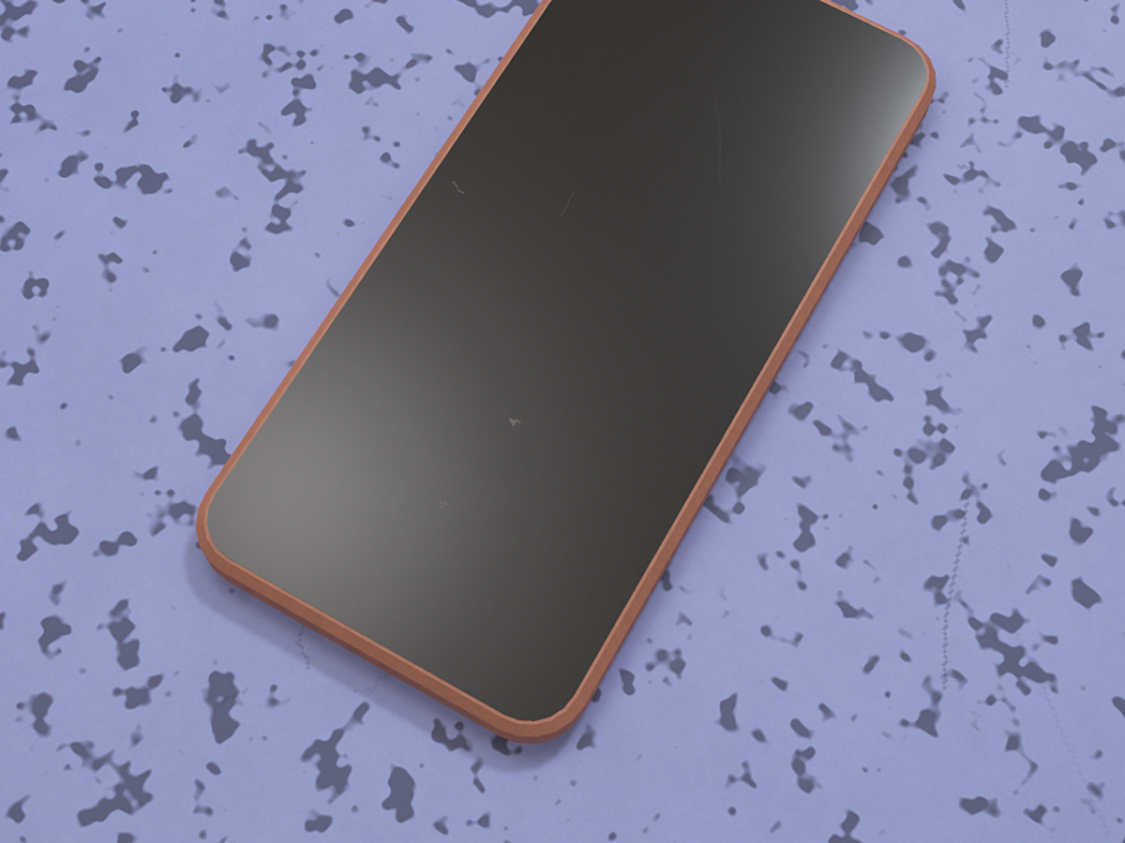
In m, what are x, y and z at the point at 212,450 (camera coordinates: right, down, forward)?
(-0.057, 0.005, 0.302)

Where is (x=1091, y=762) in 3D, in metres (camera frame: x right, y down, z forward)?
(0.081, 0.053, 0.286)

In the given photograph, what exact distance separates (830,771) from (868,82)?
118mm

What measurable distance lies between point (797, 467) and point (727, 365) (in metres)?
0.020

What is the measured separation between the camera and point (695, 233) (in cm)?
30.9

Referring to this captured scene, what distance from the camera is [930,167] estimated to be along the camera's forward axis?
1.064 feet

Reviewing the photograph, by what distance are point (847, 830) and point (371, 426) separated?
9.7 cm

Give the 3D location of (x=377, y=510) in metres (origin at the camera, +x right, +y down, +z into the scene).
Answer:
(-0.029, 0.014, 0.290)

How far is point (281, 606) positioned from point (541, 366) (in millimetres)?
56

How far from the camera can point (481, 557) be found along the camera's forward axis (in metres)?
0.288

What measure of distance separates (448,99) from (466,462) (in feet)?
0.236

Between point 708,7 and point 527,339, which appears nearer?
point 527,339

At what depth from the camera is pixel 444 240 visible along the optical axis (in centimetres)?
30.8

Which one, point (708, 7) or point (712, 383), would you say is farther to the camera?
point (708, 7)

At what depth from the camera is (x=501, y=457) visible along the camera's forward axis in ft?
0.964

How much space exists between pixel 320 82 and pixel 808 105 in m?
0.086

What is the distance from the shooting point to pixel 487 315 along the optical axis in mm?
303

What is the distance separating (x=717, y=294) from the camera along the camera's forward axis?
0.305 meters

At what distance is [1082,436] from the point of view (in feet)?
1.004

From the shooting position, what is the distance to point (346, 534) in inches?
11.36
